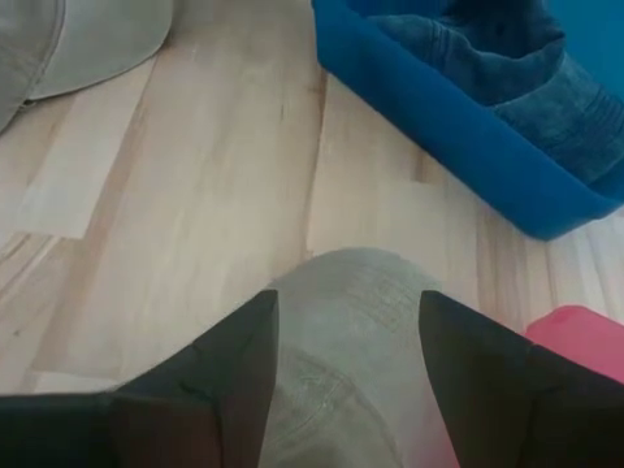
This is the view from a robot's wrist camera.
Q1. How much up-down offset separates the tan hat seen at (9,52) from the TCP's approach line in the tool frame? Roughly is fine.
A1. Up 0.07 metres

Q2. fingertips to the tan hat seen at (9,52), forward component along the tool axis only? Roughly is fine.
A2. 0.20 metres

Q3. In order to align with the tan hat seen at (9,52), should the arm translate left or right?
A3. Left

